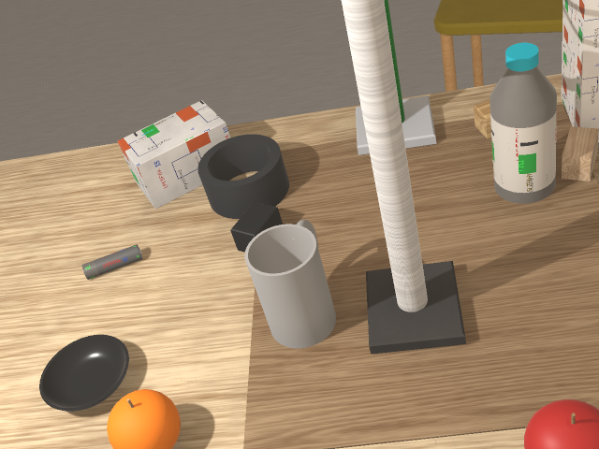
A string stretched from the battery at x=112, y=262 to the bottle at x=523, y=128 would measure 46.2 cm.
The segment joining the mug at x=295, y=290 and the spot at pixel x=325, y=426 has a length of 11.9 cm.
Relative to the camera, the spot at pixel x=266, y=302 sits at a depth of 69.3 cm.
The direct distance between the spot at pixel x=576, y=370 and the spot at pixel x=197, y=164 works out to 49.9 cm.
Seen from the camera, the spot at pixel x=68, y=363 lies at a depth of 76.2 cm.
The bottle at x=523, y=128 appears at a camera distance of 74.1 cm.
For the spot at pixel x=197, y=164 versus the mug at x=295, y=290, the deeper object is the spot at pixel x=197, y=164.
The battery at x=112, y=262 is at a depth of 85.5 cm.
